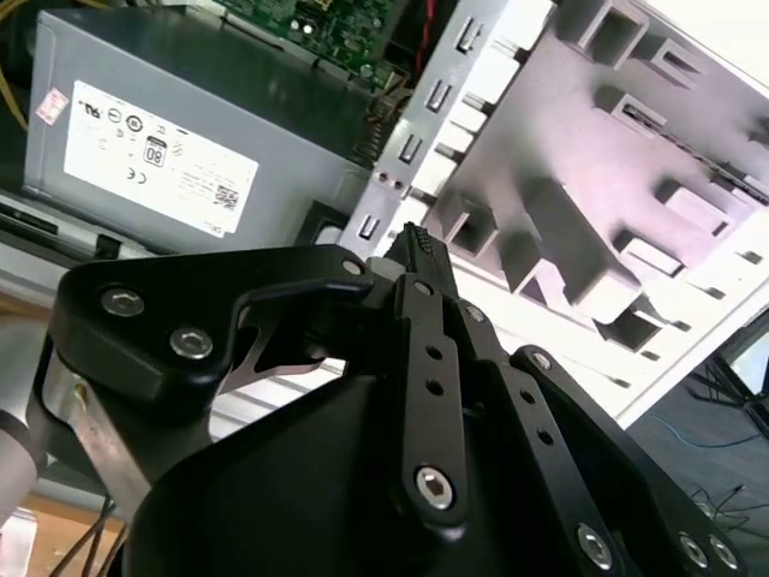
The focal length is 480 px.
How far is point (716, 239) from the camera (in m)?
0.374
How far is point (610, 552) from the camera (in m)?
0.067
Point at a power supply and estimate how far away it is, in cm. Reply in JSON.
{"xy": [182, 134], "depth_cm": 19.9}
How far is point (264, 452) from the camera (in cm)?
6.7
